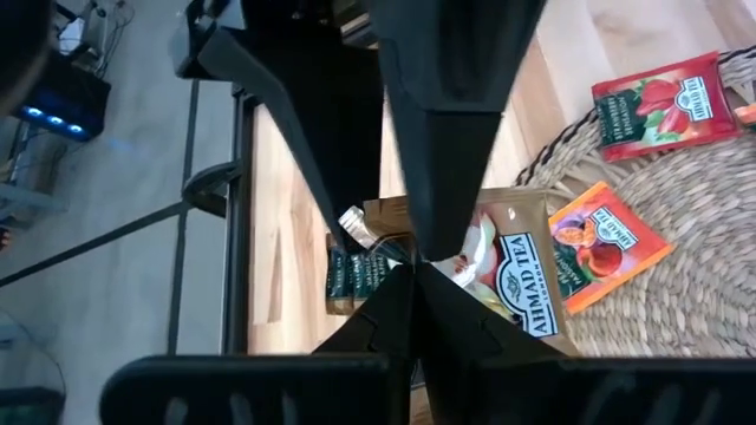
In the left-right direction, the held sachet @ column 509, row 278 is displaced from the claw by 1.1 inches to the right.
